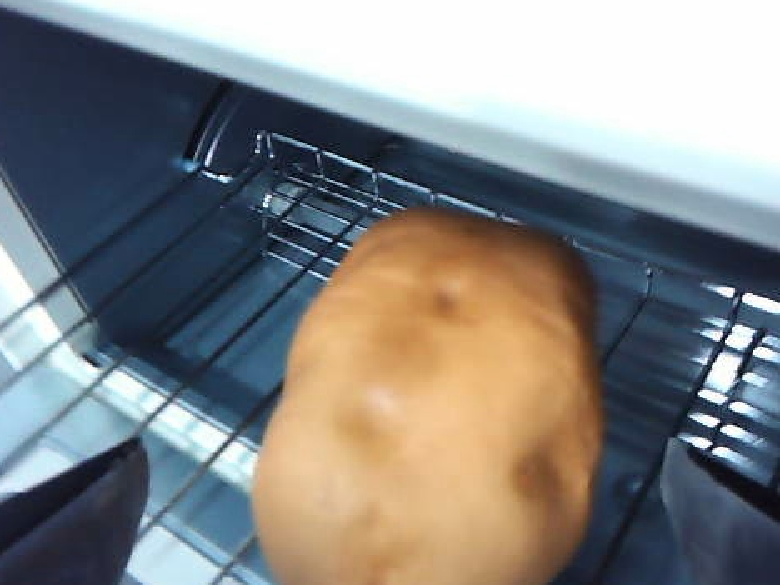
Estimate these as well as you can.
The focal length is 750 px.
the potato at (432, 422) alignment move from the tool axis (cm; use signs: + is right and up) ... +0.2, +1.3
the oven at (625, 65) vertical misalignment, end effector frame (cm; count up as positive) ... +6.8
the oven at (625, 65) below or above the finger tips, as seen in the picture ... above
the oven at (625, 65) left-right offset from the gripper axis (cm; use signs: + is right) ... +2.0
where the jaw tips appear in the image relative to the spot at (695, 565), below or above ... above
